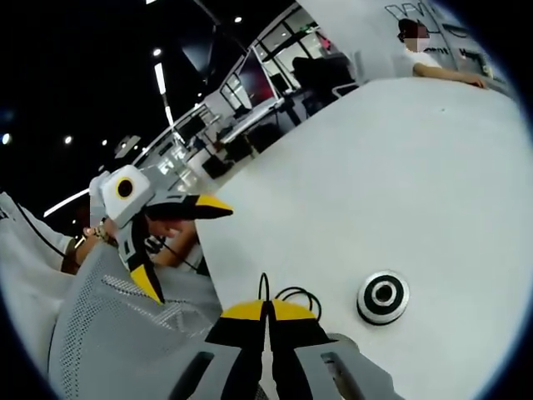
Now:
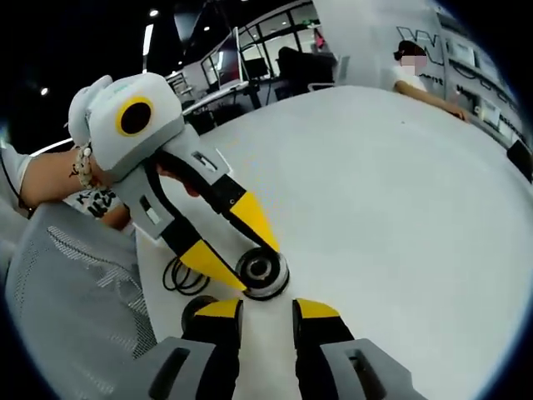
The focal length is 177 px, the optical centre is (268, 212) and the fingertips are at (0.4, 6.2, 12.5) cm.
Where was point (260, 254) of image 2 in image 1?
[384, 280]
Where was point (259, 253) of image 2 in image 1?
[383, 279]
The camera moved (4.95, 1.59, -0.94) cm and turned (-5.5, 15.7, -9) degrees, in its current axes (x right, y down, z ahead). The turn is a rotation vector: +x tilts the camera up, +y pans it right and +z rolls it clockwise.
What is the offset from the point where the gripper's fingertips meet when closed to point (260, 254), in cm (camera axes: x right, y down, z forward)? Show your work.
Same point in image 1: (384, 280)
Lens distortion: too large to triangulate
Estimated depth ≈ 13.6 cm
Right of the camera = (x - centre x) · depth / focal length = (260 - 268) · 13.6 / 177 = -0.6 cm
Down from the camera = (y - centre y) · depth / focal length = (254 - 212) · 13.6 / 177 = 3.2 cm
From the fingertips = (right, down, depth) - fingertips = (-0.6, 3.2, 13.6) - (0.4, 6.2, 12.5) = (-1.0, -3.0, 1.1) cm
Is that point where the fingertips would close? no
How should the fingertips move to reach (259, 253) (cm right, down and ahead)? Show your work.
Same point in image 1: (383, 279)
Lens distortion: too large to triangulate
Estimated depth ≈ 13.7 cm
Right of the camera = (x - centre x) · depth / focal length = (259 - 268) · 13.7 / 177 = -0.7 cm
Down from the camera = (y - centre y) · depth / focal length = (253 - 212) · 13.7 / 177 = 3.2 cm
From the fingertips = (right, down, depth) - fingertips = (-0.7, 3.2, 13.7) - (0.4, 6.2, 12.5) = (-1.1, -3.0, 1.2) cm
Is that point where the fingertips would close? no
